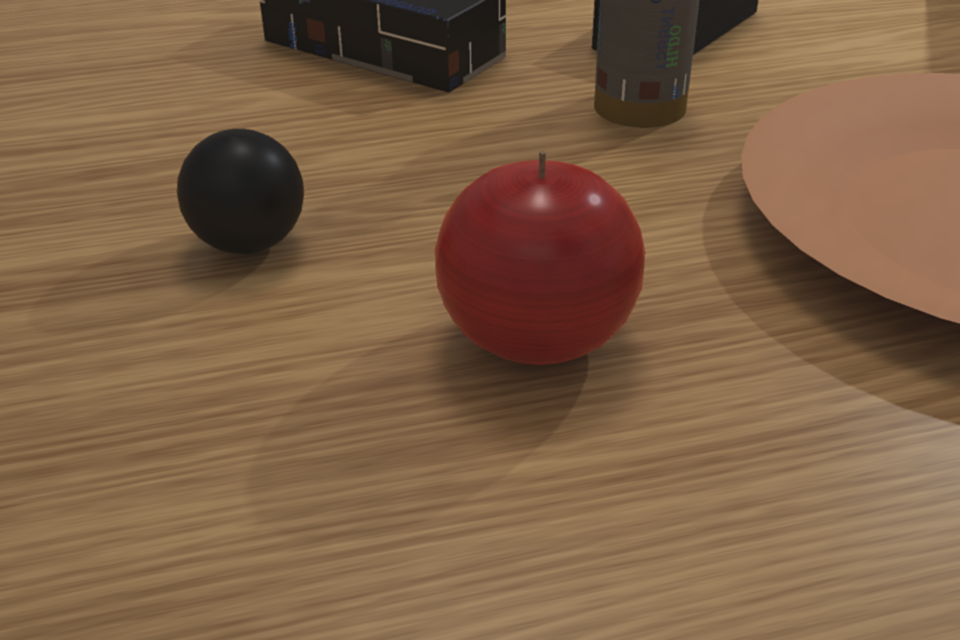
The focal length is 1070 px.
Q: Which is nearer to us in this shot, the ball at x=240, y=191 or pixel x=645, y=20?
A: That's the ball at x=240, y=191.
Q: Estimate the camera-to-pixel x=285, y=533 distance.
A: Depth: 36.0 centimetres.
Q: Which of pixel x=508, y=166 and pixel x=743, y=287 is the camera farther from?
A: Pixel x=743, y=287 is the more distant one.
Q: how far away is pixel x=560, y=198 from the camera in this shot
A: Approximately 39.0 centimetres.
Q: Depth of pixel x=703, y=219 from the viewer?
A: Estimated at 51.9 centimetres.
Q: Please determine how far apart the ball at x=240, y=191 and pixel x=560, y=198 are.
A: Somewhere around 15.0 centimetres.
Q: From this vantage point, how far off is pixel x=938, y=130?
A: Looks like 57.4 centimetres.
